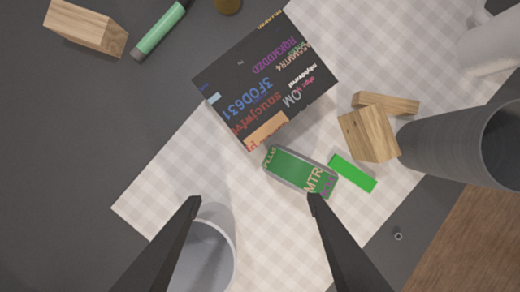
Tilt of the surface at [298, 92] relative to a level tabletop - 0°
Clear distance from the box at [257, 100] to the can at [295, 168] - 9mm
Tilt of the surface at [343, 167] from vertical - 90°
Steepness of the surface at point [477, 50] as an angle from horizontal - 90°
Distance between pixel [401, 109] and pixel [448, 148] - 79mm
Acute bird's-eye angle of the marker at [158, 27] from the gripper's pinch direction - 46°
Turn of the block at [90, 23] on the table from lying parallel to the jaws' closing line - 21°
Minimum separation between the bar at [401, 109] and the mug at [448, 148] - 7mm
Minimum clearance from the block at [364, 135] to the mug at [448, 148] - 29mm
